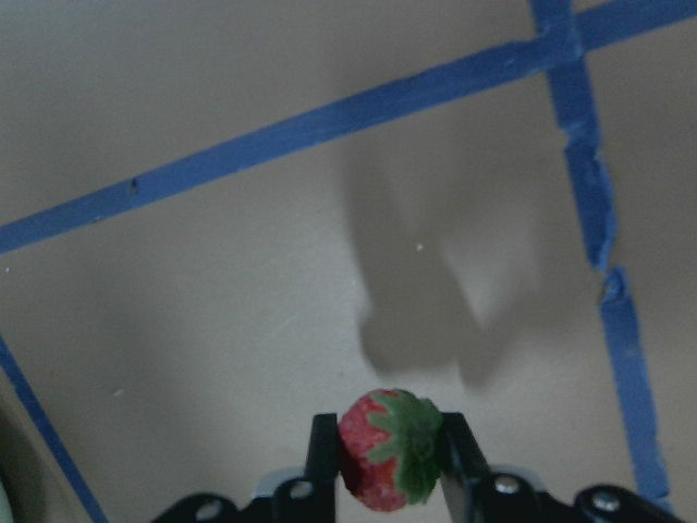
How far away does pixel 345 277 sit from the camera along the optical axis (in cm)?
16.6

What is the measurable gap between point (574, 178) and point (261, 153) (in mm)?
92

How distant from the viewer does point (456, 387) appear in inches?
6.72

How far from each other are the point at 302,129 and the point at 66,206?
3.75 inches

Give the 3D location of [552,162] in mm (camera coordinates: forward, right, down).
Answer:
(140, 56, -28)

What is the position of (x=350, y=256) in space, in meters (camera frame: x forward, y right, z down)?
(0.163, 0.000, -0.002)

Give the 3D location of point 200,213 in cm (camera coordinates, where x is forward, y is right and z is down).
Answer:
(17.1, -5.0, -1.7)

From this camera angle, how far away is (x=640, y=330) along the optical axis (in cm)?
15.0

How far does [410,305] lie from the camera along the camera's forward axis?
16.4 cm

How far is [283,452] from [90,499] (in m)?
0.110

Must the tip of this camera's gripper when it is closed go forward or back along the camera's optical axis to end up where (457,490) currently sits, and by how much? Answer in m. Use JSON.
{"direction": "back", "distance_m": 0.032}

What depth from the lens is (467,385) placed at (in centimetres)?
17.0

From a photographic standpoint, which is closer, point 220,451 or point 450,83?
point 450,83

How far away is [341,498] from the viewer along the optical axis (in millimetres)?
200

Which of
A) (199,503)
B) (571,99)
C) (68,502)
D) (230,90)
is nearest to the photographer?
(199,503)

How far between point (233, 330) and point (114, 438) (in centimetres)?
8.6

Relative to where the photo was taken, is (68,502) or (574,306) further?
(68,502)

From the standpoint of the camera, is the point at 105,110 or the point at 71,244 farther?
the point at 71,244

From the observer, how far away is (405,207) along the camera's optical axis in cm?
15.3

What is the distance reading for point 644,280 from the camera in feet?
0.475

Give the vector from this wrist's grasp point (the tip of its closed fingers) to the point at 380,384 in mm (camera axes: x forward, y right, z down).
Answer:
(17, -2, -15)

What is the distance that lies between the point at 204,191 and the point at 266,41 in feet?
0.169

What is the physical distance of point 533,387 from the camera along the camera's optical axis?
0.164 metres

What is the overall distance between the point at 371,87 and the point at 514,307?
79 millimetres

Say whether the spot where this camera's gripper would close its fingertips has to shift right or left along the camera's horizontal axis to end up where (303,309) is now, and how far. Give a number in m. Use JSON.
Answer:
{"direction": "left", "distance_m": 0.028}

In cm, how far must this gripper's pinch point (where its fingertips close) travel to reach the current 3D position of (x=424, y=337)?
3.6

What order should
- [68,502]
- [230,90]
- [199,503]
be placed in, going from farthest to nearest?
[68,502]
[230,90]
[199,503]
